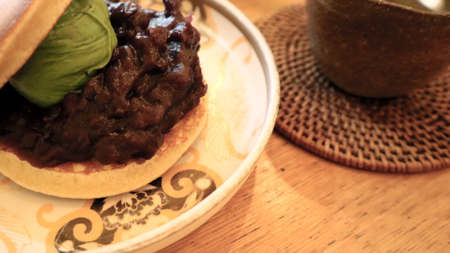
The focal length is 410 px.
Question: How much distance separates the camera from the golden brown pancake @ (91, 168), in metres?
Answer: About 0.17 m

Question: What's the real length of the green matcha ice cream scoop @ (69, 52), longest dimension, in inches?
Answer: About 2 in

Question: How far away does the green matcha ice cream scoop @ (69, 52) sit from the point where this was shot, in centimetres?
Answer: About 16 cm

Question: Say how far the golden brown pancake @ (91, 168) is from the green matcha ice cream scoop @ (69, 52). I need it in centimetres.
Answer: About 5 cm

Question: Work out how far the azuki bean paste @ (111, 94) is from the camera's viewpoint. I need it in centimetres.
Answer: About 17 cm

